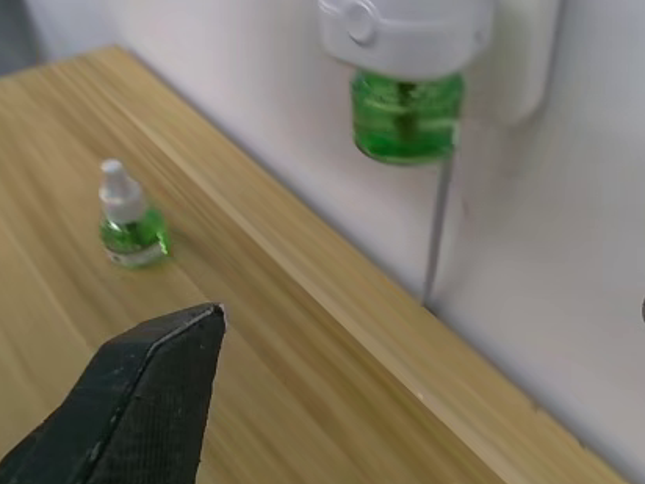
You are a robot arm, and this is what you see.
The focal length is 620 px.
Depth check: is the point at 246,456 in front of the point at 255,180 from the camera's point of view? Yes
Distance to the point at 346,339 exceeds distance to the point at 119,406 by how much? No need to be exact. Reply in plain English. Measured from the camera, the point at 346,339 sits behind the point at 119,406 by 32 centimeters.
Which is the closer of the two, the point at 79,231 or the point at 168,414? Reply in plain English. Checking the point at 79,231 against the point at 168,414, the one with less depth is the point at 168,414.
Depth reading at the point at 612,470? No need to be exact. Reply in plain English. The point at 612,470 lies at roughly 32 centimeters from the camera.
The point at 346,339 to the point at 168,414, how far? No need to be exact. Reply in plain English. The straight-line distance between the point at 346,339 and the point at 168,414 is 31 centimeters.
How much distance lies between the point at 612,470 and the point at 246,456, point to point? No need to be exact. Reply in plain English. The Euclidean distance from the point at 612,470 to the point at 246,456 measures 20 centimeters.
